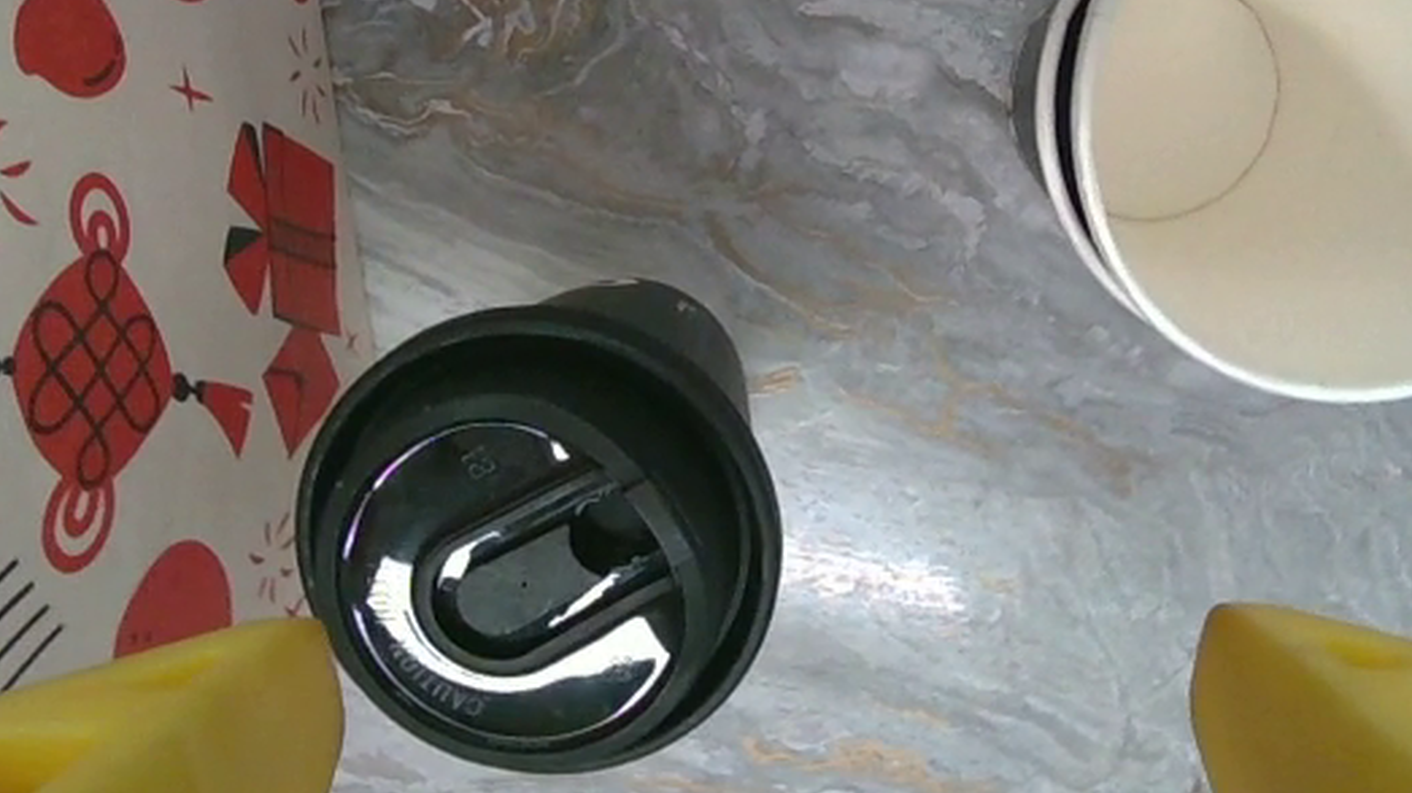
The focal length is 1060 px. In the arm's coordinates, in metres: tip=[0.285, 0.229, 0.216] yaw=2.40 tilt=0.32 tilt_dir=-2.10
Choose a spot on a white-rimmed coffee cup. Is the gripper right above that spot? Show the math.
White-rimmed coffee cup: at (1348, 90)
Going straight down, the gripper lands at: (814, 298)
Offset right in the image ~ 0.117 m
Offset up in the image ~ 0.053 m
Image right, in the arm's axes = (cos(yaw), sin(yaw)) = (cos(2.40), sin(2.40)) = (-0.737, 0.675)
Image up, in the arm's axes = (-sin(yaw), cos(yaw)) = (-0.675, -0.737)
Move = offset right * image right + offset up * image up = 0.117 * (-0.737, 0.675) + 0.053 * (-0.675, -0.737) = (-0.122, 0.040) m
Goal = tip + move = (0.285, 0.229) + (-0.122, 0.040) = (0.163, 0.269) m
Distance to move = sqrt((-0.122)**2 + 0.040**2) = 0.128 m
Lined up (within 0.02 m)? 0.128 >= 0.02, so no
